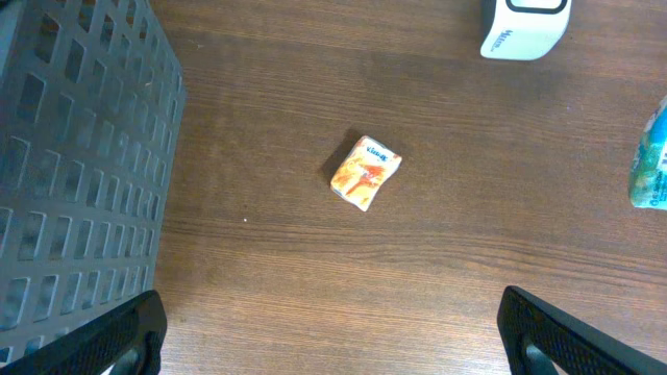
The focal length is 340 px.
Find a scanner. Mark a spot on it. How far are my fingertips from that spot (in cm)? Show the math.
Where the fingertips would meet: at (331, 308), depth ≈ 9.5 cm
Scanner: at (525, 25), depth ≈ 40.5 cm
Forward = object depth − fingertip depth = 40.5 − 9.5 = 31.0 cm
Right of the fingertips ≈ 23.2 cm
Down from the fingertips ≈ -23.1 cm
Distance = √(forward² + right² + down²) = √(31.0² + 23.2² + (-23.1)²) = 45.1 cm
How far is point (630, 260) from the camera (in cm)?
40.9
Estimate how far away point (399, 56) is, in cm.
45.7
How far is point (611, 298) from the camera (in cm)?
40.0
